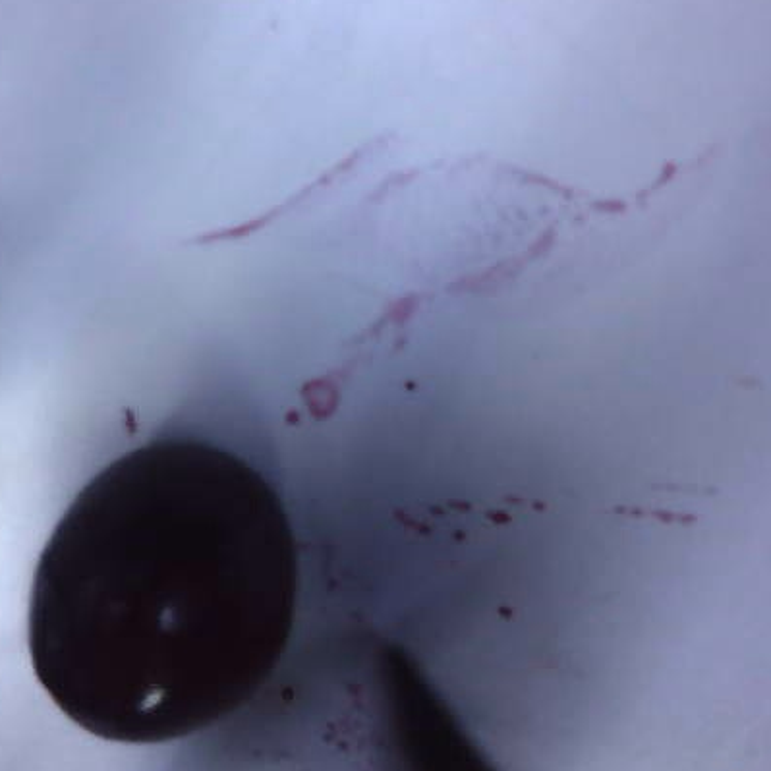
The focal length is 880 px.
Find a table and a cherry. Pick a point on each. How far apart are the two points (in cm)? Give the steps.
Table: at (443, 236), depth ≈ 9.6 cm
Cherry: at (167, 588), depth ≈ 8.5 cm
Difference in the image plane ≈ 4.5 cm
Depth difference = 9.6 - 8.5 = 1.1 cm
Total distance = √(difference in the image plane² + depth difference²) = √(4.5² + 1.1²) = 4.6 cm
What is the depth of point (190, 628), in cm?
8.5
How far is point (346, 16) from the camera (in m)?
0.095
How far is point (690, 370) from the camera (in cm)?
9.4
